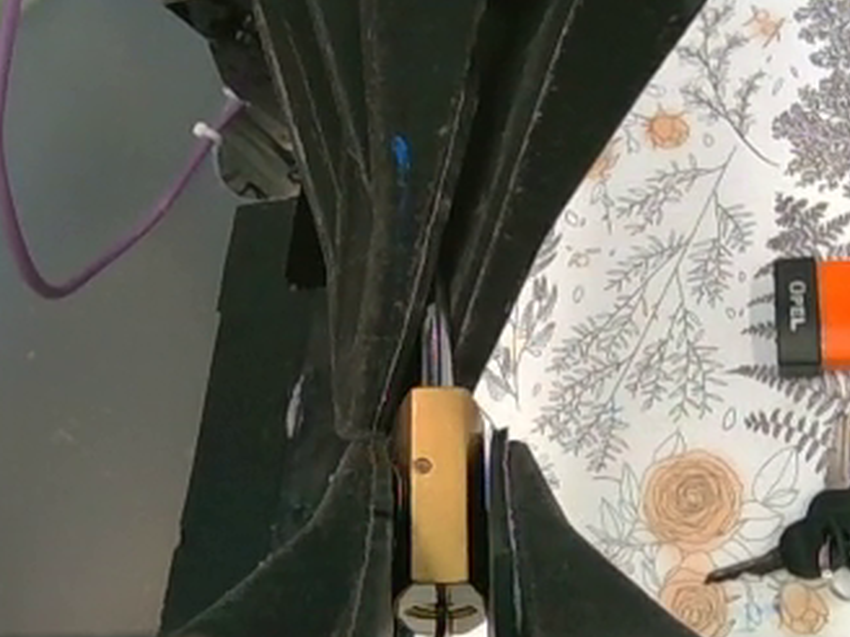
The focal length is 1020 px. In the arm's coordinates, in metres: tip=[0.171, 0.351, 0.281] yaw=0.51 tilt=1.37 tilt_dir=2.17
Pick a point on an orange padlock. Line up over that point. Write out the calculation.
Orange padlock: at (835, 324)
Where the gripper would land: (450, 460)
Offset right in the image ≈ 0.056 m
Offset up in the image ≈ 0.126 m
Image right, in the arm's axes = (cos(yaw), sin(yaw)) = (cos(0.51), sin(0.51)) = (0.873, 0.488)
Image up, in the arm's axes = (-sin(yaw), cos(yaw)) = (-0.488, 0.873)
Move = offset right × image right + offset up × image up = 0.056 × (0.873, 0.488) + 0.126 × (-0.488, 0.873) = (-0.013, 0.137) m
Goal = tip + move = (0.171, 0.351) + (-0.013, 0.137) = (0.158, 0.488) m
Distance to move = √((-0.013)² + 0.137²) = 0.138 m
Lined up before moving (within 0.02 m)? 0.138 ≥ 0.02, so no
